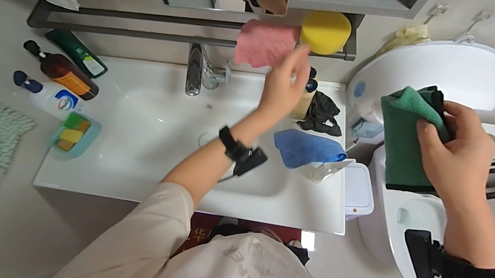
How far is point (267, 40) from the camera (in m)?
0.47
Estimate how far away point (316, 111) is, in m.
0.64
